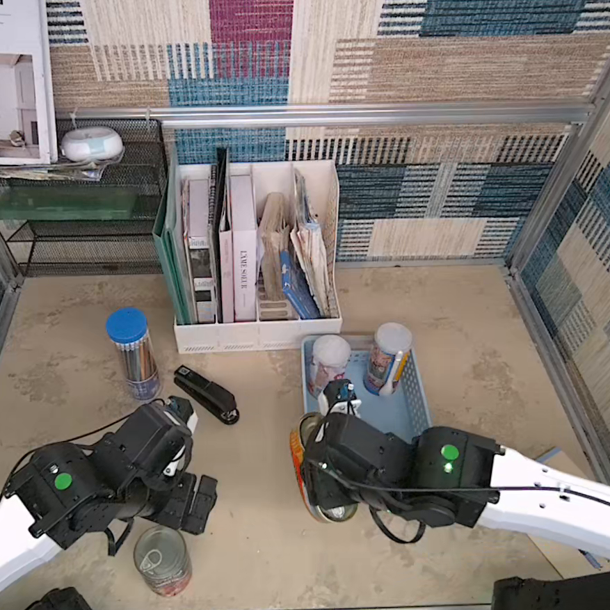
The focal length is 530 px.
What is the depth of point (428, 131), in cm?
101.7
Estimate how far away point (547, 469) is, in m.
0.470
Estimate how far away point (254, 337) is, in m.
1.041
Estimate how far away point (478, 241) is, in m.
1.234
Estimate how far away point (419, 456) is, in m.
0.501
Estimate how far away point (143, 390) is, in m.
0.987
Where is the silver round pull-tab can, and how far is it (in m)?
(161, 554), 0.735 m
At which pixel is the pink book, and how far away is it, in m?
(240, 284), 1.013 m
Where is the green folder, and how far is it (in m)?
(170, 228), 0.847 m
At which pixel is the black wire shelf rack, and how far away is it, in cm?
(69, 218), 99.4 cm
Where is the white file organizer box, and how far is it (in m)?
(259, 247), 0.957 m
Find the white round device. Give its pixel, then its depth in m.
(85, 143), 0.874 m
